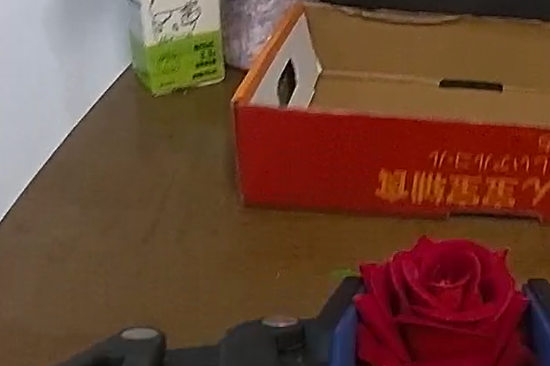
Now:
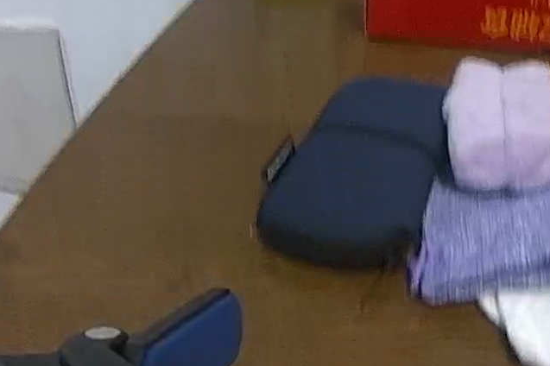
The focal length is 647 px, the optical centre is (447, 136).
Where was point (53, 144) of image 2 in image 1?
out of view
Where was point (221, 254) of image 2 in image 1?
out of view
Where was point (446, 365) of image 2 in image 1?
out of view
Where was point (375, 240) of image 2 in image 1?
out of view
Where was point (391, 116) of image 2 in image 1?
out of view
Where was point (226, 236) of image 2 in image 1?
out of view
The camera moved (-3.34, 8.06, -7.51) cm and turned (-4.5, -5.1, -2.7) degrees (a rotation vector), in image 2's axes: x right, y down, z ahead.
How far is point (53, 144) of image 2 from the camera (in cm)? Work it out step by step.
Match in image 1: out of view, so can't triangulate
Depth ≈ 92.7 cm
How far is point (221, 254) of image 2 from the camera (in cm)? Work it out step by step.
Match in image 1: out of view, so can't triangulate
Depth ≈ 27.0 cm
